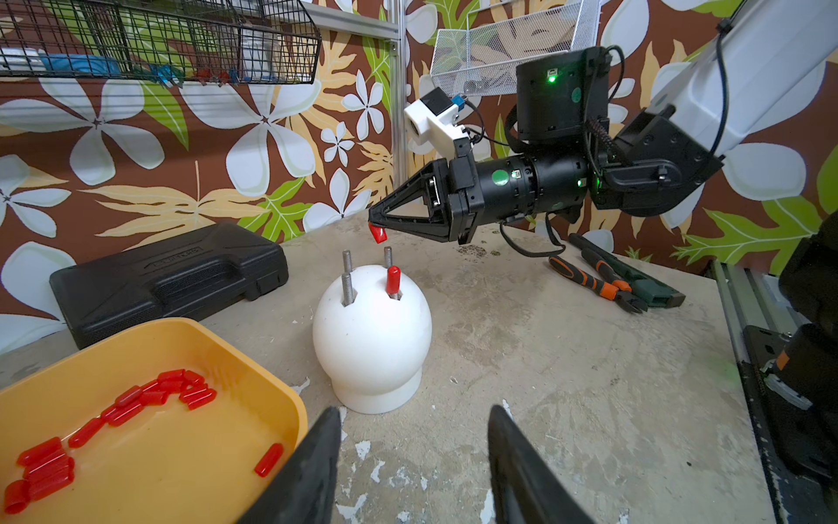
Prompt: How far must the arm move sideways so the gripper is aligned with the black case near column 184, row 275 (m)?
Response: 0.306 meters to the left to line up with the black case near column 184, row 275.

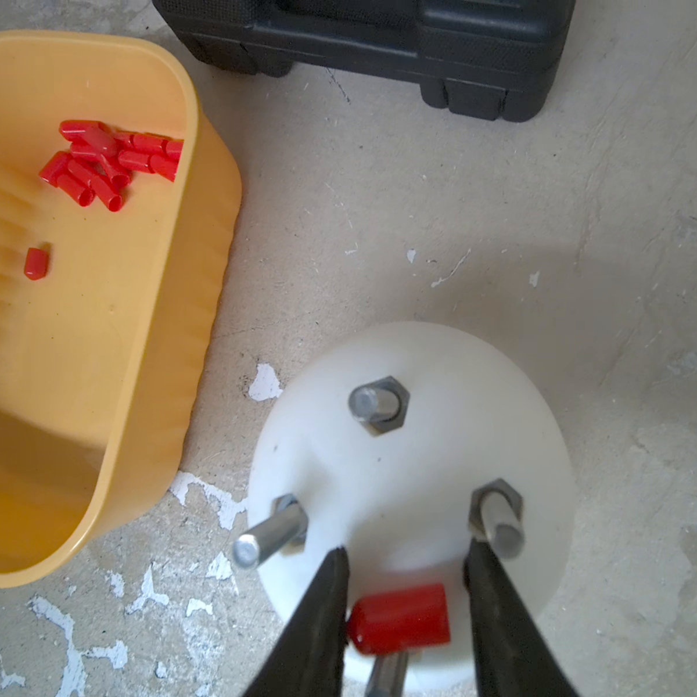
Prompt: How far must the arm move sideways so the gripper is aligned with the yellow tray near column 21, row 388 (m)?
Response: 0.243 meters to the left to line up with the yellow tray near column 21, row 388.

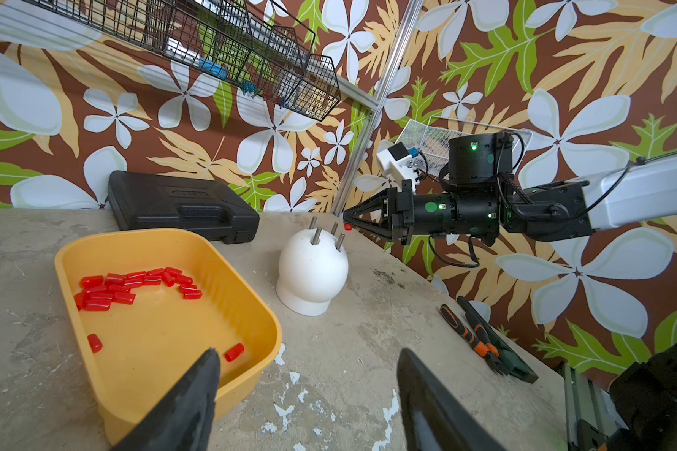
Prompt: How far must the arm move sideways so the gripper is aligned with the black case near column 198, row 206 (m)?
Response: 0.210 meters to the left to line up with the black case near column 198, row 206.

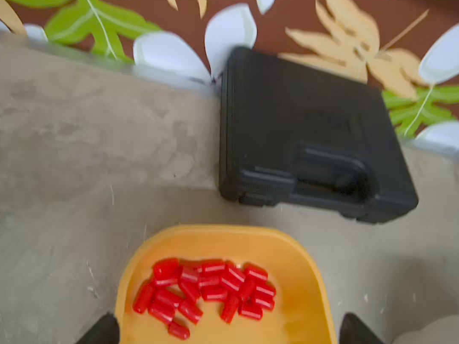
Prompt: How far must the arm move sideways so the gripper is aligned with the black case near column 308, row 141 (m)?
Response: 0.083 meters to the right to line up with the black case near column 308, row 141.

